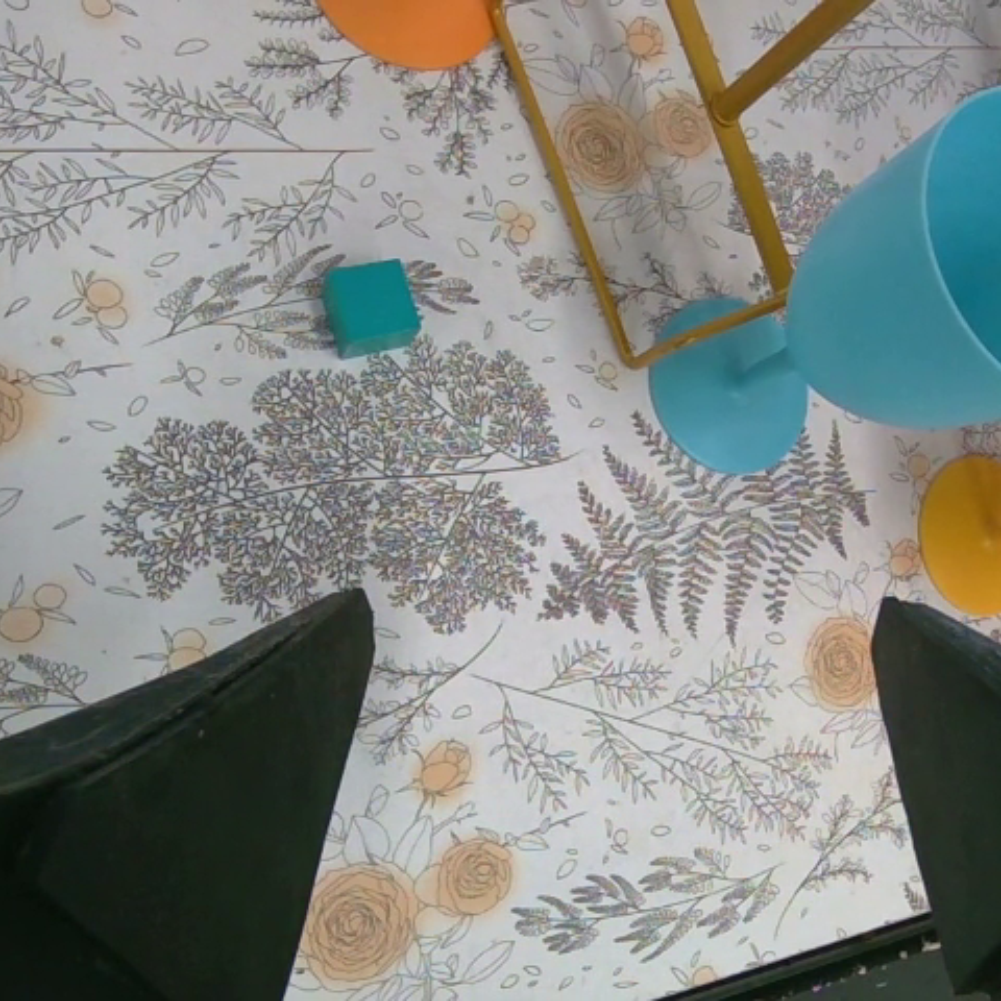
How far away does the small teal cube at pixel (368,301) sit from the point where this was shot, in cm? approx. 29.6 centimeters
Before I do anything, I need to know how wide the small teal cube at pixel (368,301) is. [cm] approx. 2.8 centimeters
